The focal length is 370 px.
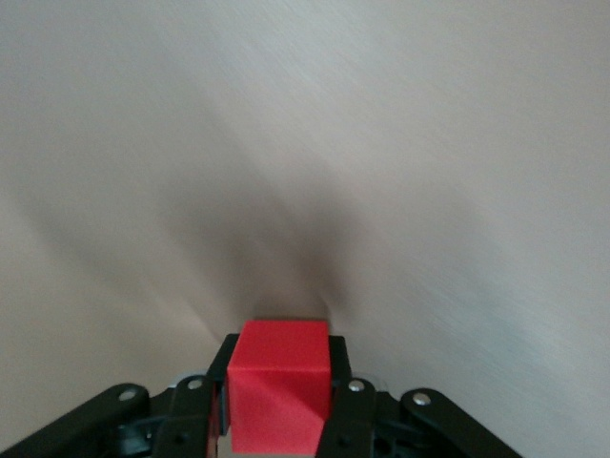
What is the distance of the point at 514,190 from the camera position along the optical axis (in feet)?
0.482

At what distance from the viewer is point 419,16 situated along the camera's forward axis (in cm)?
13.8

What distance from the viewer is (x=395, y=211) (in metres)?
0.152

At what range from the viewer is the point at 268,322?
14.0 cm

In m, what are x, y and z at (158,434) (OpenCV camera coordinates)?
(-0.036, 0.048, 0.088)

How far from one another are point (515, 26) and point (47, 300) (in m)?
0.227

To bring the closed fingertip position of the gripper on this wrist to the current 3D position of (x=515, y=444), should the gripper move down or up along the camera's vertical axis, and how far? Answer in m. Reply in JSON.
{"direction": "down", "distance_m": 0.034}

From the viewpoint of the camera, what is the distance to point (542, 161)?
14.4 centimetres

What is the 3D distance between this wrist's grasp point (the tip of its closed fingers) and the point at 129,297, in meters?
0.079

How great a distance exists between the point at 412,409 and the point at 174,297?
11.2 cm

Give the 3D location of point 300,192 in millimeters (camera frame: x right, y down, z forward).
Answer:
(-3, -17, 154)

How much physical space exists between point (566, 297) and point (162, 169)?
0.585 ft

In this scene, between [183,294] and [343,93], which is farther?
[183,294]

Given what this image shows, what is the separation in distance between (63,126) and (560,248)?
0.702 ft

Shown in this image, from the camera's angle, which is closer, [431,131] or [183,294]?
[431,131]

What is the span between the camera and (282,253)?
0.160 metres

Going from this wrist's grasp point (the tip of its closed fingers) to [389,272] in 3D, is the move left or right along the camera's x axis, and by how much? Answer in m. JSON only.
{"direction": "right", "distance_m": 0.045}

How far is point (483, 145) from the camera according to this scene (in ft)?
0.474

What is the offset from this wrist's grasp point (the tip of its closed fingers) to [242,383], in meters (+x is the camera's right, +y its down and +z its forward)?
(-0.010, -0.016, -0.051)

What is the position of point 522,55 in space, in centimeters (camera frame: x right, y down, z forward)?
(8.1, -6.6, 13.7)

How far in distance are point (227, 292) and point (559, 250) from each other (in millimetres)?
142

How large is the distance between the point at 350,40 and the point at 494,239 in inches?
3.86

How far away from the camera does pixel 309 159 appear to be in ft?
0.495

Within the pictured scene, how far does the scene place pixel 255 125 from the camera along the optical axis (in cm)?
15.0

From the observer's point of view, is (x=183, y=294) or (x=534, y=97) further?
(x=183, y=294)
